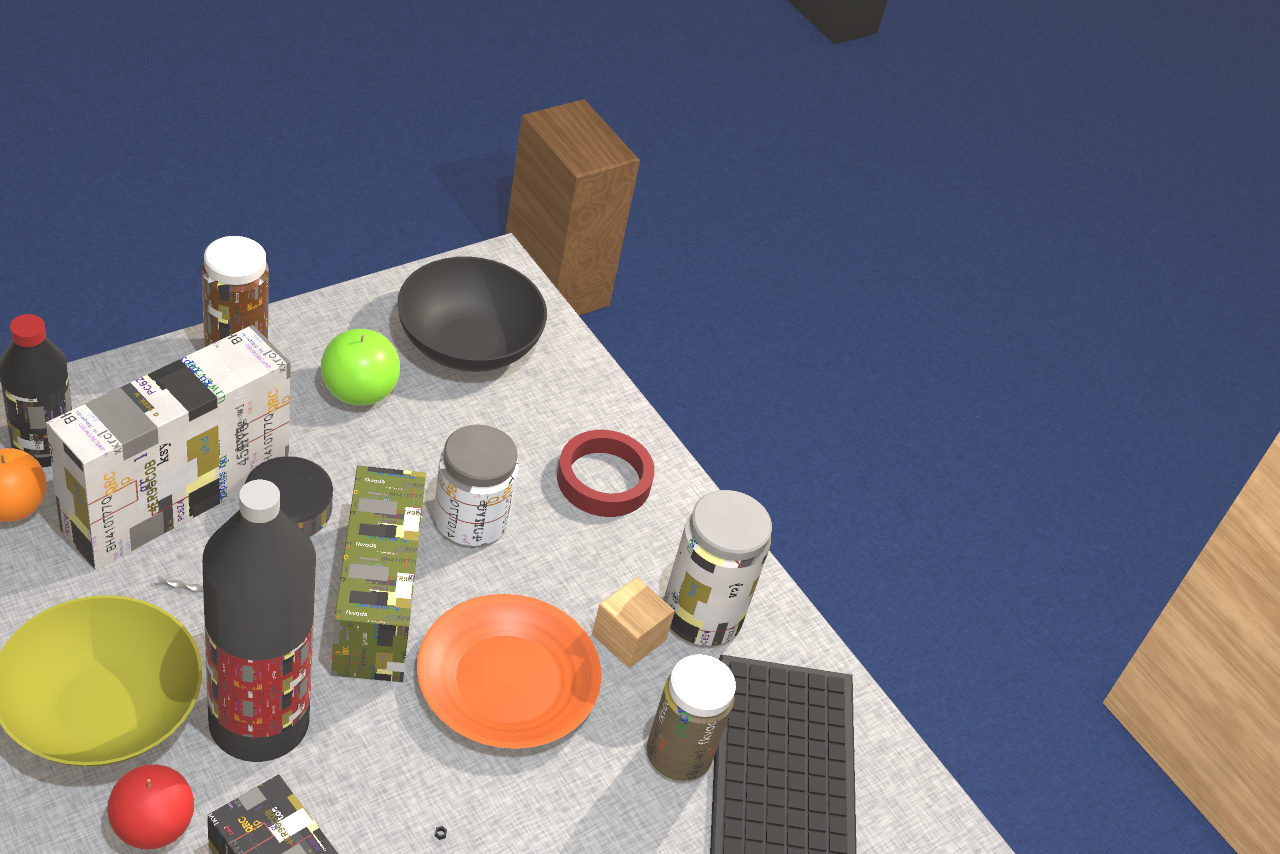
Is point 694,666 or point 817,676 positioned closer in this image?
point 694,666

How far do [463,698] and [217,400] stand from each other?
355 mm

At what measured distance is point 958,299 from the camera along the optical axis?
3.40 meters

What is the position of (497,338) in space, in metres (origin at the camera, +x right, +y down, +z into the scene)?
(-0.158, -0.098, 1.874)

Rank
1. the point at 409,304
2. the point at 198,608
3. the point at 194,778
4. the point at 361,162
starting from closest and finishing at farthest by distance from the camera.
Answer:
the point at 194,778 → the point at 198,608 → the point at 409,304 → the point at 361,162

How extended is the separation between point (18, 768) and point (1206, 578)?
172.0 cm

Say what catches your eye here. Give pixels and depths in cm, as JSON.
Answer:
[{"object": "box", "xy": [378, 574], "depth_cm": 152.4}]

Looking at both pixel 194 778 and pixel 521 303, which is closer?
pixel 194 778

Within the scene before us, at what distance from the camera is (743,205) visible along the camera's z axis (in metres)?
3.49

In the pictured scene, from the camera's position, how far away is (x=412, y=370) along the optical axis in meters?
1.82

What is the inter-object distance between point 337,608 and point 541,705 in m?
0.21

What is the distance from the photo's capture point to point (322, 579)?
1.62 meters

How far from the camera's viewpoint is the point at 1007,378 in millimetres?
3267

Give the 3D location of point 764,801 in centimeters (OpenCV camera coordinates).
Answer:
(11.2, 33.6, 151.8)

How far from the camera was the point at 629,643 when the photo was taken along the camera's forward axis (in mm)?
1586

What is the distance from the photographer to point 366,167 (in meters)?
3.38

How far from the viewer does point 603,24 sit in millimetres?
3852

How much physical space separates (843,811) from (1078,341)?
6.714 feet
